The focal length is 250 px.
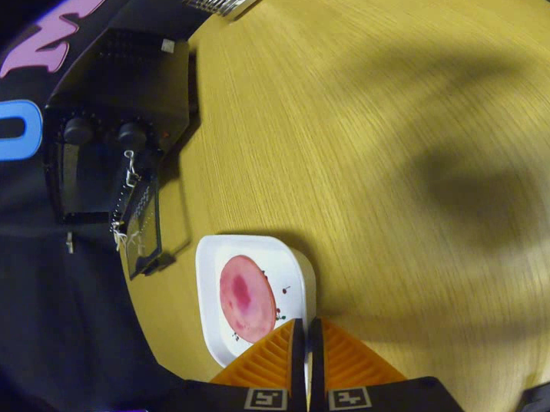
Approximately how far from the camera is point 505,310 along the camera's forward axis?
0.248ft

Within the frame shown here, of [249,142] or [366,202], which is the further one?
[249,142]

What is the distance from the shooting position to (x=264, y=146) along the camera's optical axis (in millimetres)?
202

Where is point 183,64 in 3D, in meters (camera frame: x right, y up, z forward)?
(-0.153, 0.252, 0.306)

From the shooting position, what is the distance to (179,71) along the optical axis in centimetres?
29.4

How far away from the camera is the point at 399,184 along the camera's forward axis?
12.5cm

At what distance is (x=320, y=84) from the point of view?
0.159 metres

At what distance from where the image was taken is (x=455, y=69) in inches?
3.57

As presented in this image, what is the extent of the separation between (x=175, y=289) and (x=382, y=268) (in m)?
0.344

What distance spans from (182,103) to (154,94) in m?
0.042

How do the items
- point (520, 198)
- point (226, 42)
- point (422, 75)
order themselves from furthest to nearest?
point (226, 42), point (422, 75), point (520, 198)

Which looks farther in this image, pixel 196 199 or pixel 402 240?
pixel 196 199

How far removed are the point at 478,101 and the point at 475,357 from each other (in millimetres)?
174

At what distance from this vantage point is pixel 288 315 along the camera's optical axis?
16.4 cm

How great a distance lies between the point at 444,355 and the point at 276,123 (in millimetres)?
231

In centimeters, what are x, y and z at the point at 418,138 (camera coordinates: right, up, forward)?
(7.7, 4.4, 11.5)

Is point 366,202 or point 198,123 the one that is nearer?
point 366,202

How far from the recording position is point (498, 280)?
82mm

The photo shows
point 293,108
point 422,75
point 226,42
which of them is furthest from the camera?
point 226,42

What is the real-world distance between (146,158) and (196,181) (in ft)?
0.276

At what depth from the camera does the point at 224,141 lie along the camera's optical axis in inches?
9.61

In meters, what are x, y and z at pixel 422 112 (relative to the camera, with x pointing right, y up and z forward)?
(0.080, 0.062, 0.111)

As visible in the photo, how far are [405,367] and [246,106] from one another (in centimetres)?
28.4
